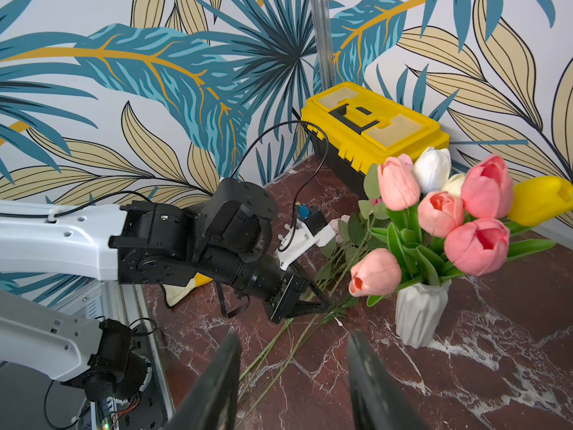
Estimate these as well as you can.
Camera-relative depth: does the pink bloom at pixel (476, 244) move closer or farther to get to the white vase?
farther
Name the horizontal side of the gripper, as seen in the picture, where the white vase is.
right
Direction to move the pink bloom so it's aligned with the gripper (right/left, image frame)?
left
